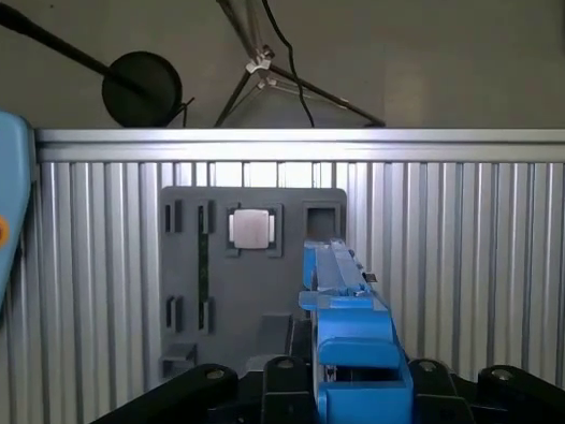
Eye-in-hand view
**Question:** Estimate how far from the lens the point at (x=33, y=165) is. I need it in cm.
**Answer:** Approx. 47.0 centimeters

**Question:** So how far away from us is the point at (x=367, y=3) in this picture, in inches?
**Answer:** Approx. 49.1 inches

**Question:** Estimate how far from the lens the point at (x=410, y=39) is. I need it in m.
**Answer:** Approx. 1.243 meters

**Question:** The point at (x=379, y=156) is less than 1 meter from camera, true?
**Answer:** Yes

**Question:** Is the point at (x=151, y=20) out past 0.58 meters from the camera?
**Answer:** Yes

